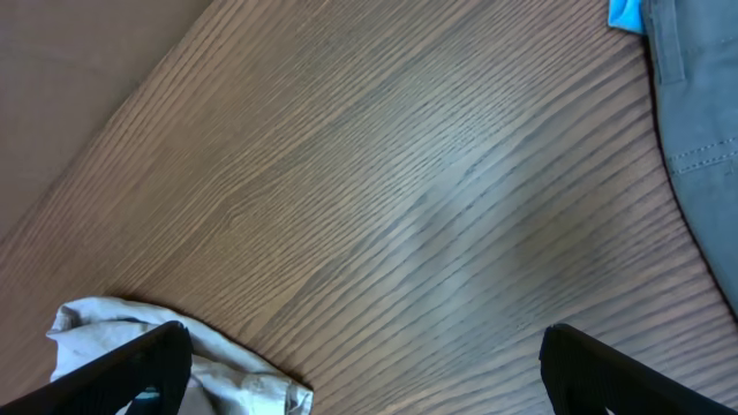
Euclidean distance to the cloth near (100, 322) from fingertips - 15.3 inches
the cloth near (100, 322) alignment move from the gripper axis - 10.4 inches to the left, 7.4 inches down
